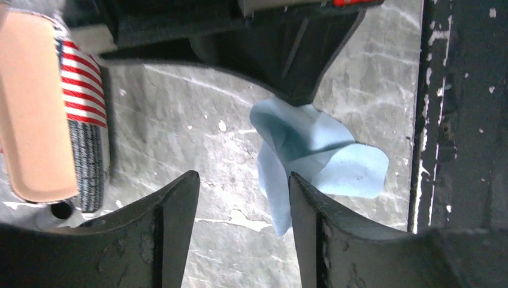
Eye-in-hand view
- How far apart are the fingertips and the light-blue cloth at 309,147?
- Approximately 5.9 cm.
